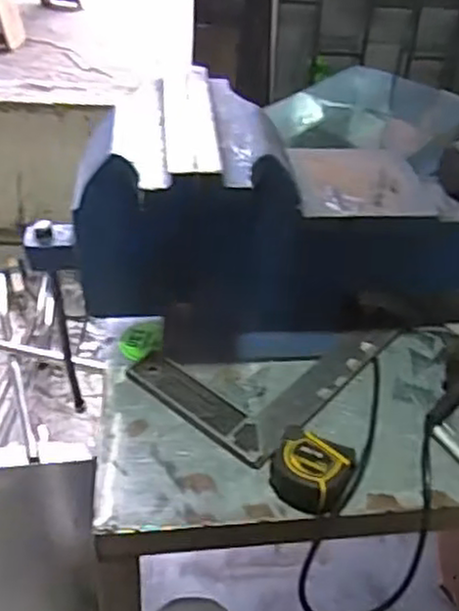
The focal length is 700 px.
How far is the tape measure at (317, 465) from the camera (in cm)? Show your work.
Edges: (271, 458), (346, 488)
Physical size ≈ 7.8 cm
Size in pixels = √((346 − 271)² + (488 − 458)²) = 81 px
Depth = focal length × physical size ÷ size in pixels = 700 × 7.8 ÷ 81 = 67.4 cm
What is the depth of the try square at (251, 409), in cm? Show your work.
Edges: (130, 365), (399, 337)
Physical size ≈ 31.7 cm
Size in pixels = √((399 − 130)² + (365 − 337)²) = 270 px
Depth = focal length × physical size ÷ size in pixels = 700 × 31.7 ÷ 270 = 82.2 cm
